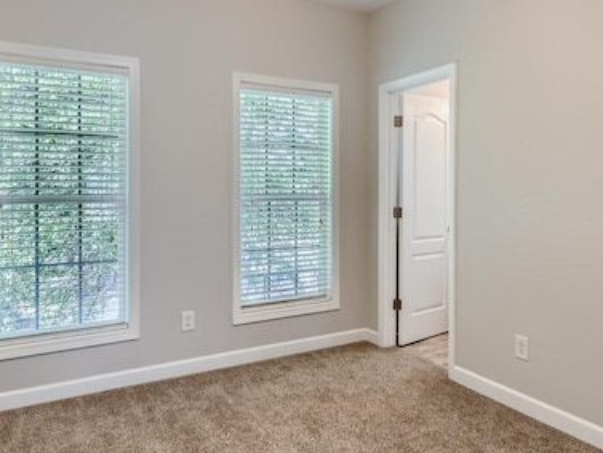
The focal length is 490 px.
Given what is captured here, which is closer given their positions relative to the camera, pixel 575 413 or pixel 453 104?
pixel 575 413

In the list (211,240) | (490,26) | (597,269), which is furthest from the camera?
(211,240)

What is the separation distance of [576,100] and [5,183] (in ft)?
10.4

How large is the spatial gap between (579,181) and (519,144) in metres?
0.43

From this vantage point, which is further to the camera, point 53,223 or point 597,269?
point 53,223

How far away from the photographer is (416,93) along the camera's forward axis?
3899 mm

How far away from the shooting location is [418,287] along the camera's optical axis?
4084 millimetres

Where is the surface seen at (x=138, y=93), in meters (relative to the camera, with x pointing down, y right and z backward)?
(-0.86, -1.04, -3.15)

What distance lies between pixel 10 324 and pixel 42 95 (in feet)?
4.40

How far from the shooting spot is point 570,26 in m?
2.38

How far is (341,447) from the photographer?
8.12 ft

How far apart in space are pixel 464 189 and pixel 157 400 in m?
2.29

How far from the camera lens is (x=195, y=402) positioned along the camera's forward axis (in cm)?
303

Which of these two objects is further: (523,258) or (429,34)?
(429,34)

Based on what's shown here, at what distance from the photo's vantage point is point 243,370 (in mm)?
3531

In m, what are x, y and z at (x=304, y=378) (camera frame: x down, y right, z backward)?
(1.00, 0.03, -3.36)

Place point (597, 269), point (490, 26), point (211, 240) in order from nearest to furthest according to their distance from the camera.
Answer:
point (597, 269), point (490, 26), point (211, 240)

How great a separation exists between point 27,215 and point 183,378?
1.41 metres

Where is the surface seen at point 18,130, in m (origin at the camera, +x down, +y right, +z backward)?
(-0.56, -1.62, -2.91)

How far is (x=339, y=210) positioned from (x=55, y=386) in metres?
2.23

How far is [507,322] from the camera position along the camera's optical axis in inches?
113

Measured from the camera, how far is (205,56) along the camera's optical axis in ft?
11.0

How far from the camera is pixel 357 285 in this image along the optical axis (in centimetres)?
411
